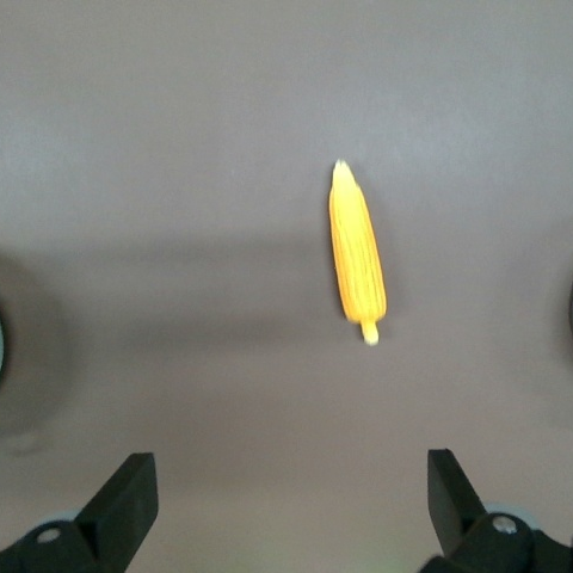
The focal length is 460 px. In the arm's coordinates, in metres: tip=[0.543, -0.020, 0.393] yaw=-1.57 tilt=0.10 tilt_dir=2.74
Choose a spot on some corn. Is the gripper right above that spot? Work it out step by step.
Corn: pixel (357, 257)
Going straight down, the gripper lands at: (324, 270)
Gap right in the picture ~ 0.037 m
Gap up in the picture ~ 0.022 m
Picture right, in the arm's axes = (cos(yaw), sin(yaw)) = (cos(-1.57), sin(-1.57)) = (0.001, -1.000)
Picture up, in the arm's axes = (-sin(yaw), cos(yaw)) = (1.000, 0.001)
Move = gap right * picture right + gap up * picture up = 0.037 * (0.001, -1.000) + 0.022 * (1.000, 0.001) = (0.022, -0.037) m
Goal = tip + move = (0.543, -0.020) + (0.022, -0.037) = (0.565, -0.057) m
Length of the move = sqrt(0.022**2 + (-0.037)**2) = 0.043 m
Lined up (within 0.02 m)? 0.043 >= 0.02, so no
